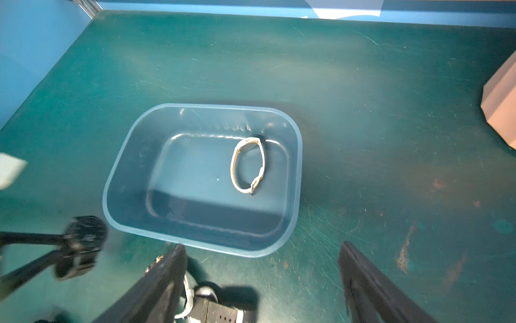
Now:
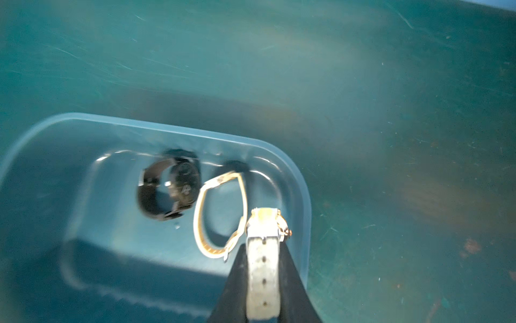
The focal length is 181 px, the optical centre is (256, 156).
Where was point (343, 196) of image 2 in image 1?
[334, 155]
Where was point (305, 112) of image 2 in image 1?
[304, 103]
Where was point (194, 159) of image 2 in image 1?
[230, 136]
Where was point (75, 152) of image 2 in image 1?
[160, 131]
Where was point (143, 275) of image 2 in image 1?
[196, 210]
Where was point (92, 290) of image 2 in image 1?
[164, 218]
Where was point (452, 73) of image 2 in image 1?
[410, 69]
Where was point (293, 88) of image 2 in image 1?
[294, 89]
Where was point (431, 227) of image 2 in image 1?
[403, 172]
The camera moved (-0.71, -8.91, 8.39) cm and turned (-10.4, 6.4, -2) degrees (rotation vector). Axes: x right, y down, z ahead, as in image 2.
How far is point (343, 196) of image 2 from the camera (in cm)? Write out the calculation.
In image 1: (334, 155)
Lens distortion: small
Corrected for the turn = (334, 155) rotated by (10.4, -6.4, 2) degrees = (313, 125)
Disparity in y = 125 − 196 = -71 px
Pixels from centre = 125 − 156 = -31 px
Depth = (focal length × move down − pixels from centre × move ahead) / disparity = (181 × (-8.91) − (-31) × 8.39) / (-71) = (-1612.71 − (-260.09)) / (-71) = -1352.62 / (-71) = 19.1 cm
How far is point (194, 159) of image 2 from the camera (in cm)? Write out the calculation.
In image 1: (230, 136)
Lens distortion: small
Corrected for the turn = (230, 136) rotated by (10.4, -6.4, 2) degrees = (209, 99)
Disparity in y = 99 − 159 = -60 px
Pixels from centre = 99 − 156 = -57 px
Depth = (focal length × move down − pixels from centre × move ahead) / disparity = (181 × (-8.91) − (-57) × 8.39) / (-60) = (-1612.71 − (-478.23)) / (-60) = -1134.48 / (-60) = 18.9 cm
